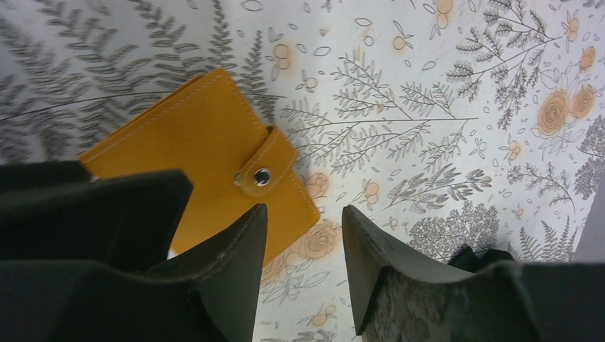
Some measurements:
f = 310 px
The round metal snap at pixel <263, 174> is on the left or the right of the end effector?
left
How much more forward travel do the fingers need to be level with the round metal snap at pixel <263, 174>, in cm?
2.2
